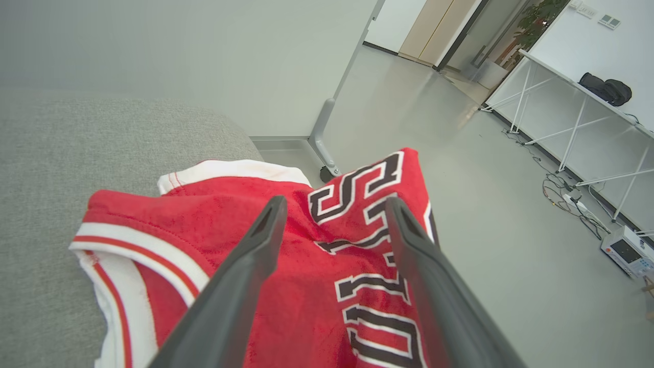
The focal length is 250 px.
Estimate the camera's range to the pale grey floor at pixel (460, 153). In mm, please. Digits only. 1978
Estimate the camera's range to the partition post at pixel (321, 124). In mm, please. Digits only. 898
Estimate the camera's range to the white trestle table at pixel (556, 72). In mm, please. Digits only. 2542
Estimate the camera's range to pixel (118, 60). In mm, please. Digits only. 469
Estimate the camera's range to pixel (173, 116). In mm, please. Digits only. 317
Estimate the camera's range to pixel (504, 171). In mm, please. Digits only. 2077
